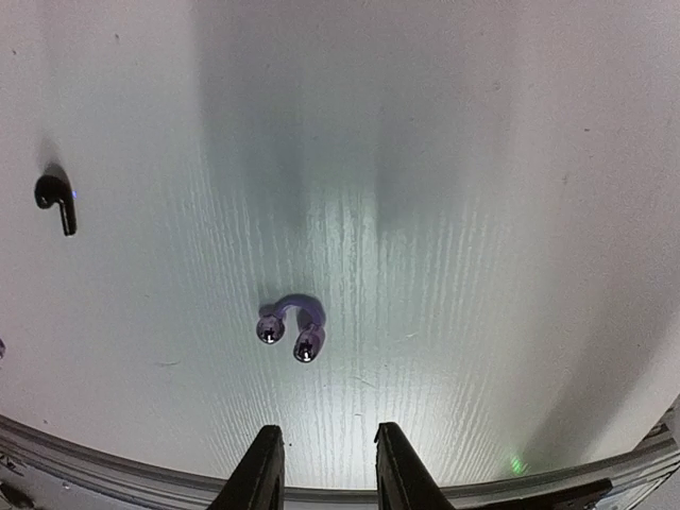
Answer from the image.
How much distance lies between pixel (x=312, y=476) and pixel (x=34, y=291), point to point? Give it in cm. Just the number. 23.1
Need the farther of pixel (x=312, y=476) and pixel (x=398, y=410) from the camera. pixel (x=312, y=476)
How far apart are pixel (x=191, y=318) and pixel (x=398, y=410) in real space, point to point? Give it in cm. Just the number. 12.3
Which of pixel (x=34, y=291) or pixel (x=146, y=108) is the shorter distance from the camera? pixel (x=146, y=108)
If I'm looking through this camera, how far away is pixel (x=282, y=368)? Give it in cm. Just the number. 17.8
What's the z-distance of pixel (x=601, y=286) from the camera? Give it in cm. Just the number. 14.4
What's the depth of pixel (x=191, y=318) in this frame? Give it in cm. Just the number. 16.5
